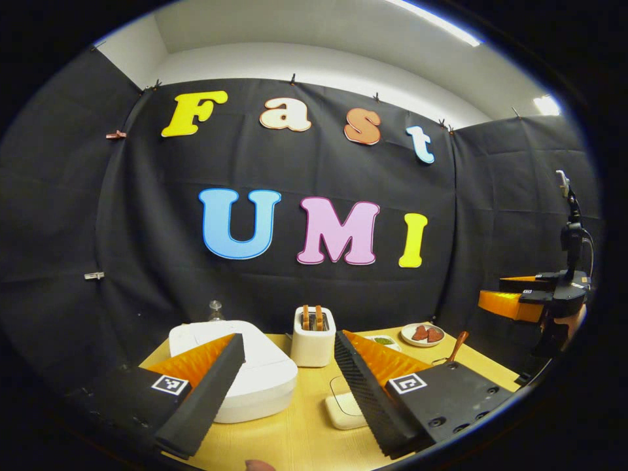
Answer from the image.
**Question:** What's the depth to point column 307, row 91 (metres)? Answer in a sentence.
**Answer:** The distance between the lens and point column 307, row 91 is 0.855 m.

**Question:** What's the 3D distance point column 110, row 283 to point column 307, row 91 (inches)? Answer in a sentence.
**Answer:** The straight-line distance between point column 110, row 283 and point column 307, row 91 is 56.4 in.

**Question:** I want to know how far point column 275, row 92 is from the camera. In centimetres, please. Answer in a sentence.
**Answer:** Point column 275, row 92 is at a depth of 80.4 cm.

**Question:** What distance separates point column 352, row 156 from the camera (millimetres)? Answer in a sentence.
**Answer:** The z-distance from the camera to point column 352, row 156 is 894 mm.

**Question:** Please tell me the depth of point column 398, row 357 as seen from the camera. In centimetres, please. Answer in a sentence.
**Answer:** Seen from the camera, point column 398, row 357 lies at a depth of 9.6 cm.

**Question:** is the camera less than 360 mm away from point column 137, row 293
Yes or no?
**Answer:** no

